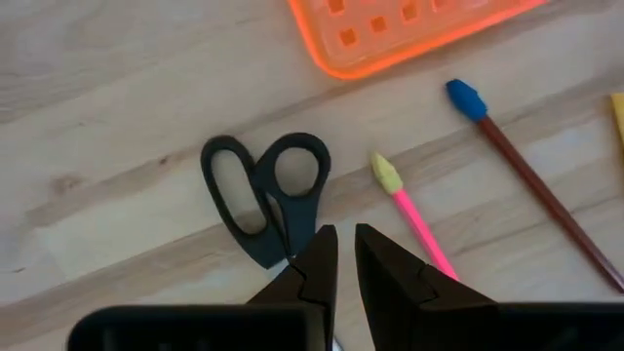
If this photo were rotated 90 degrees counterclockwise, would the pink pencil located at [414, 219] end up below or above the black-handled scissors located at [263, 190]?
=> Above
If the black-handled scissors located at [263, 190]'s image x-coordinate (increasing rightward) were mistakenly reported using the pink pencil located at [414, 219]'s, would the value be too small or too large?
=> Too large
